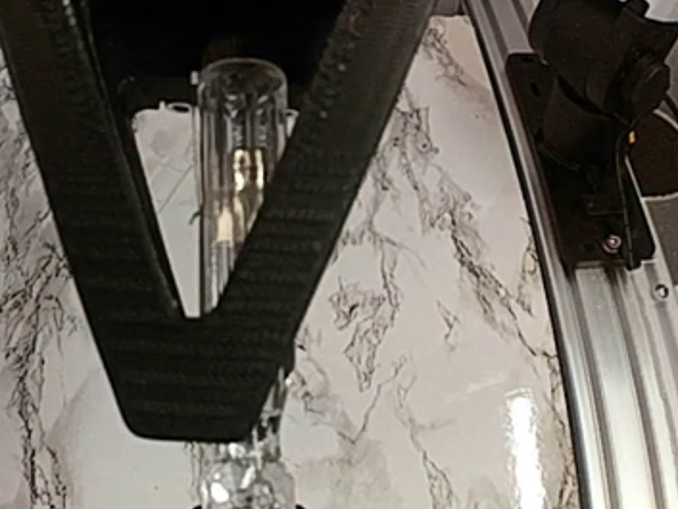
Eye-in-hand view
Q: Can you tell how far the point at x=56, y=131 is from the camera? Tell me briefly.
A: The camera is separated from the point at x=56, y=131 by 0.064m.
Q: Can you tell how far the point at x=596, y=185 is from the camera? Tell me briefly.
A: The camera is separated from the point at x=596, y=185 by 0.430m.
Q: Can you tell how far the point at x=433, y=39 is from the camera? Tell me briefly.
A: The camera is separated from the point at x=433, y=39 by 0.533m.
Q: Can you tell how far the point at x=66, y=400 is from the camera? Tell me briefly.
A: The camera is separated from the point at x=66, y=400 by 0.363m.
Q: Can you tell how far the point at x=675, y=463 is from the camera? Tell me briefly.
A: The camera is separated from the point at x=675, y=463 by 0.341m.
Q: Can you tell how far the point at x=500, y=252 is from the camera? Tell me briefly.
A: The camera is separated from the point at x=500, y=252 by 0.420m.
